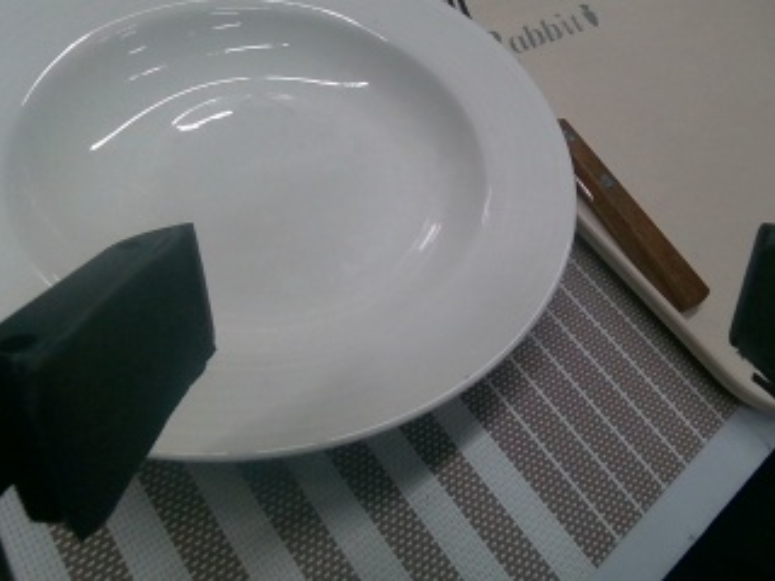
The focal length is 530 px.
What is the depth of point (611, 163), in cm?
24.3
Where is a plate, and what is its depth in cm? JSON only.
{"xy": [330, 127], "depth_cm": 21.5}
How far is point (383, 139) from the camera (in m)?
0.215
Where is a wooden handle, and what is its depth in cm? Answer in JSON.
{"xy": [647, 248], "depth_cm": 20.8}
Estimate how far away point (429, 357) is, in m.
0.147
